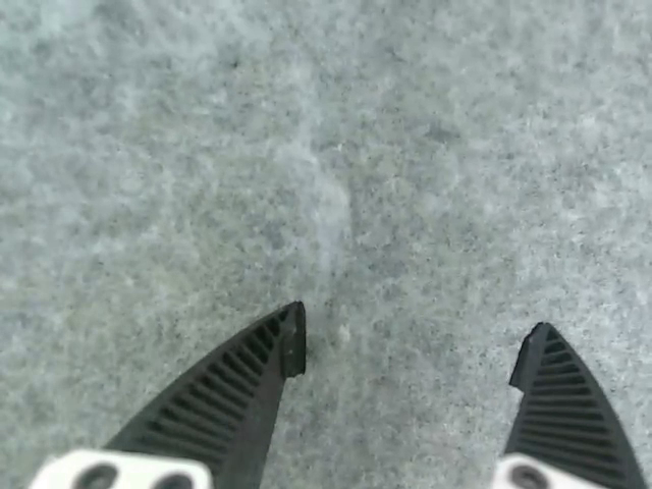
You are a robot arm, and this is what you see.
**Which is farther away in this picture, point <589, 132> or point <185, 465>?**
point <589, 132>

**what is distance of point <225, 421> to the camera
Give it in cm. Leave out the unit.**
8.6

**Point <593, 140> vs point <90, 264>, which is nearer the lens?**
point <90, 264>

